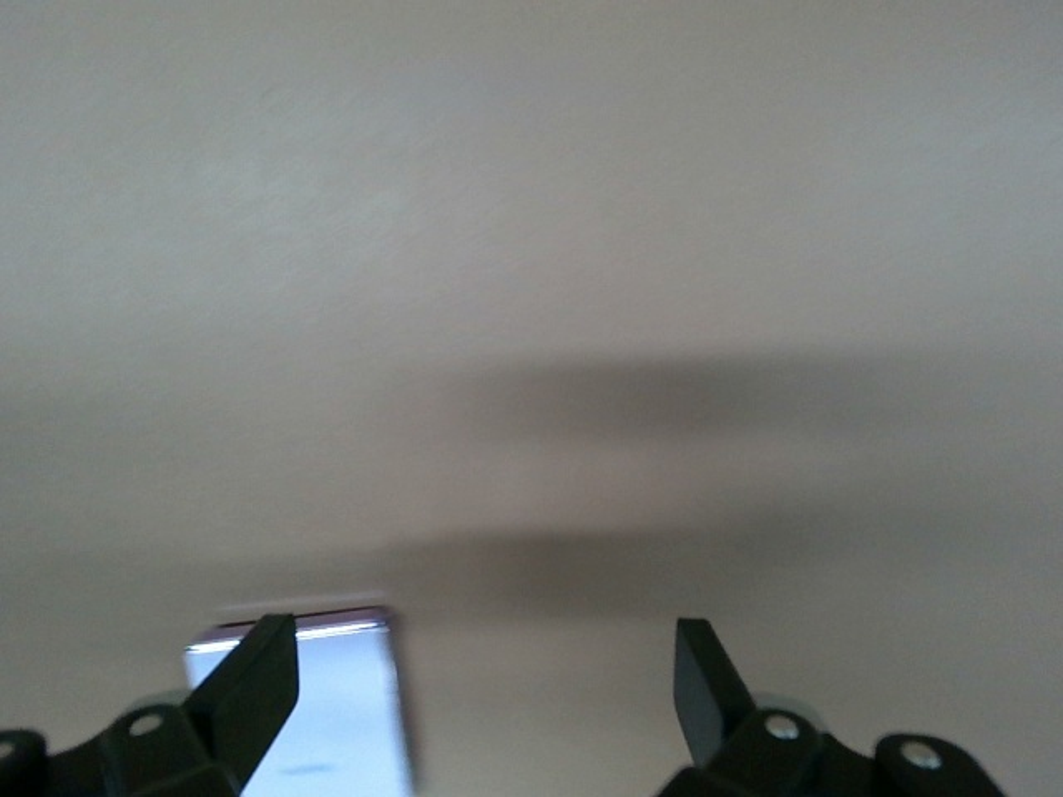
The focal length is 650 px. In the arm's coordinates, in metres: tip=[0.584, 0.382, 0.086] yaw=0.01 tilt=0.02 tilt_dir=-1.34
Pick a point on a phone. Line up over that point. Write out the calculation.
Phone: at (341, 743)
Spot straight below the gripper: (504, 521)
Gap right in the picture ~ -0.065 m
Gap up in the picture ~ -0.082 m
Picture right, in the arm's axes = (cos(yaw), sin(yaw)) = (cos(0.01), sin(0.01)) = (1.000, 0.010)
Picture up, in the arm's axes = (-sin(yaw), cos(yaw)) = (-0.010, 1.000)
Move = gap right * picture right + gap up * picture up = -0.065 * (1.000, 0.010) + (-0.082) * (-0.010, 1.000) = (-0.064, -0.083) m
Target = tip + move = (0.584, 0.382) + (-0.064, -0.083) = (0.520, 0.299) m
Length of the move = sqrt((-0.064)**2 + (-0.083)**2) = 0.105 m
Lined up already (within 0.02 m)? 0.105 >= 0.02, so no
